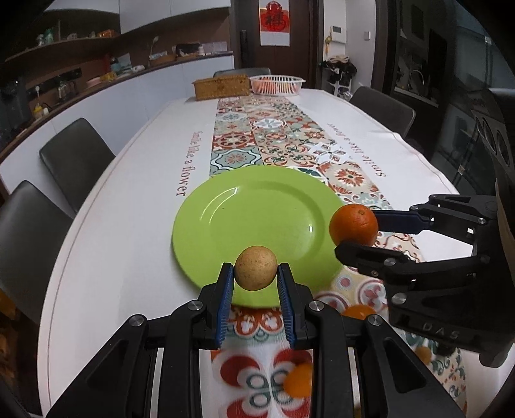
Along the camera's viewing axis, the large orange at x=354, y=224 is one hundred twenty-eight millimetres out.
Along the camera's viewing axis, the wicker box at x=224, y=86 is seven hundred forty-one millimetres out.
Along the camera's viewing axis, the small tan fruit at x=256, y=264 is one hundred fourteen millimetres out.
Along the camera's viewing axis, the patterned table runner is four hundred seventy-three millimetres out.
